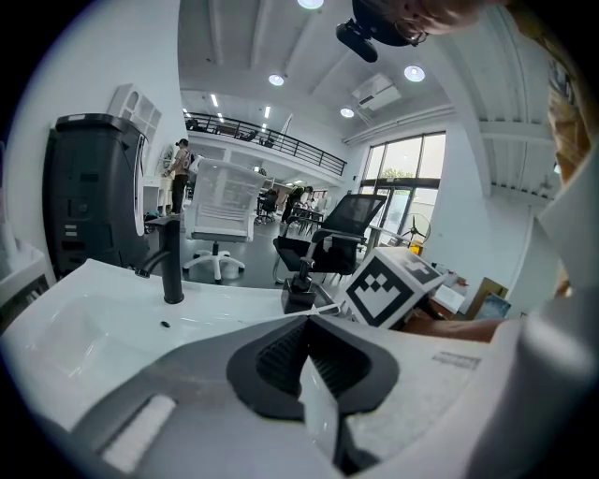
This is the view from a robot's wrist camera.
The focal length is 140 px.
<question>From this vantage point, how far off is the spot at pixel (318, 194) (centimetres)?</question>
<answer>598.1 cm.</answer>
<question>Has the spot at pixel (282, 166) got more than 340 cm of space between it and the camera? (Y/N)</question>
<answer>Y.</answer>
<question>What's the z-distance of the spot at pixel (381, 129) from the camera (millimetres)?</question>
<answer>3521 mm.</answer>
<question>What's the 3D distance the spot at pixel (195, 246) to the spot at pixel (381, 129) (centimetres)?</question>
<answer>571.9 cm.</answer>
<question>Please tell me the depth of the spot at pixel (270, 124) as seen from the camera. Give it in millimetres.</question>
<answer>4601 mm.</answer>
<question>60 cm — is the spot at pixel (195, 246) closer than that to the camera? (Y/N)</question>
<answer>N.</answer>
